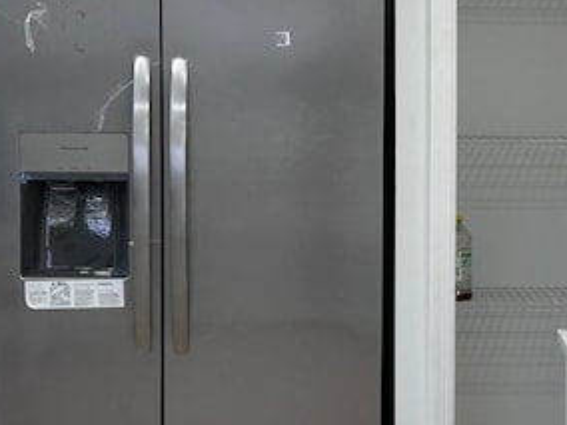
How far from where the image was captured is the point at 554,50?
3964mm

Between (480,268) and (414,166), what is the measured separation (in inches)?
33.4

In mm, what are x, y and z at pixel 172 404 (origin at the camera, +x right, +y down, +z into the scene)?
(-258, 450, 3312)

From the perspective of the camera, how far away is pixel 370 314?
328 cm

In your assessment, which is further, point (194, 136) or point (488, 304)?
point (488, 304)

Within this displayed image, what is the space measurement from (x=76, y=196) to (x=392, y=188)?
2.65ft

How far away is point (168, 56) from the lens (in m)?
3.22

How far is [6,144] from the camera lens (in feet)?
10.7

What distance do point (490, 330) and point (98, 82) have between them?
1.49 metres

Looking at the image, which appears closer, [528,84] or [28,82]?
[28,82]

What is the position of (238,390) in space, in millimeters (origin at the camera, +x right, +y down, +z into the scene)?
(-104, 419, 3307)

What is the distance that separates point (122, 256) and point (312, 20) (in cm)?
70

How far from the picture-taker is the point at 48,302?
328 centimetres

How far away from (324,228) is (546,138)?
39.1 inches

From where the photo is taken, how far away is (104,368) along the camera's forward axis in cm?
331

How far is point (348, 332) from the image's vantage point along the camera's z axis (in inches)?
130

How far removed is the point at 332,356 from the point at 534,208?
1010 millimetres

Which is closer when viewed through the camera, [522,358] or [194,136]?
[194,136]

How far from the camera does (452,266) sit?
3.34m

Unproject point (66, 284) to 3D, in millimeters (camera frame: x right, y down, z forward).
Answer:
(-496, 165, 3267)

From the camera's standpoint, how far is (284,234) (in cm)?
327
